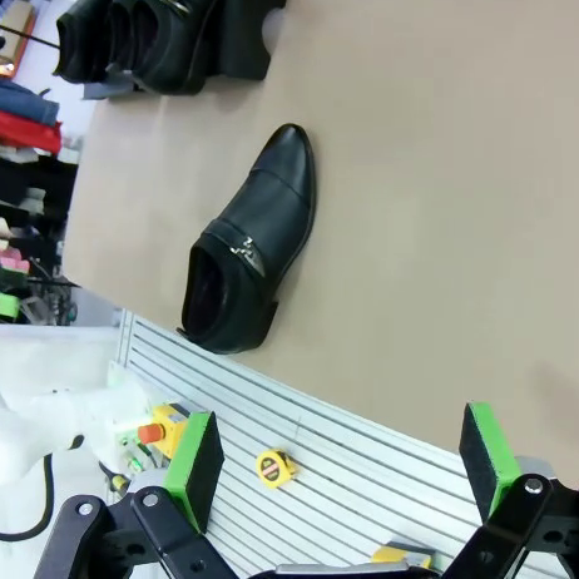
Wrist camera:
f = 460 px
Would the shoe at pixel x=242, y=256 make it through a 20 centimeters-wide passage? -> yes
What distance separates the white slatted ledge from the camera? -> roughly 60.0 centimeters
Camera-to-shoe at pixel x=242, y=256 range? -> roughly 46.5 centimeters
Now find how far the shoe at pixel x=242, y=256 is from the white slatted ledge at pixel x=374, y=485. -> roughly 37.2 centimeters
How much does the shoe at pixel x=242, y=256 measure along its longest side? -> roughly 26.7 centimeters
